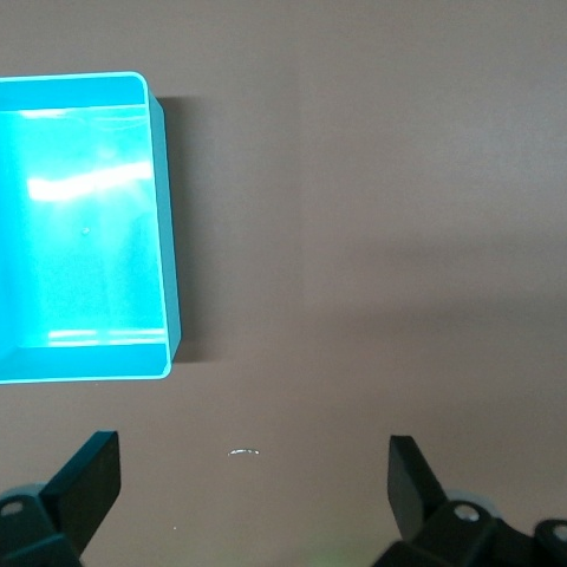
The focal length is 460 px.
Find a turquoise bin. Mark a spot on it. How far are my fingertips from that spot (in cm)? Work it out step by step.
Where the fingertips would meet: pixel (255, 461), depth: about 16.4 cm
Turquoise bin: pixel (45, 168), depth: about 56.4 cm
Ahead = object depth - fingertip depth = 56.4 - 16.4 = 40.0 cm
Right of the fingertips: about -28.5 cm
Down from the fingertips: about -21.2 cm
Distance = sqrt(ahead^2 + right^2 + down^2) = sqrt(40.0^2 + (-28.5)^2 + (-21.2)^2) = 53.5 cm
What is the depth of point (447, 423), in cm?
63.1
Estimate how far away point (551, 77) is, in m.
0.547
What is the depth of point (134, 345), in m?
0.606
